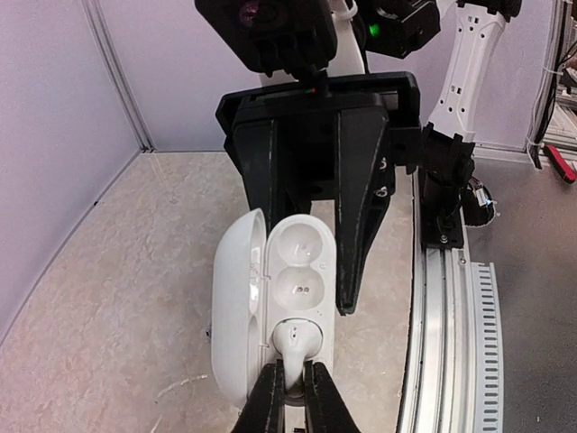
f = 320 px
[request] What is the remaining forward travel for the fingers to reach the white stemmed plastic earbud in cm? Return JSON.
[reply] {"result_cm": 0.6}
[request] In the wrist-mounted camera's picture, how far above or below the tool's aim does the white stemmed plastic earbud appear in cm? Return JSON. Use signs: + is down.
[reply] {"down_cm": -1.1}
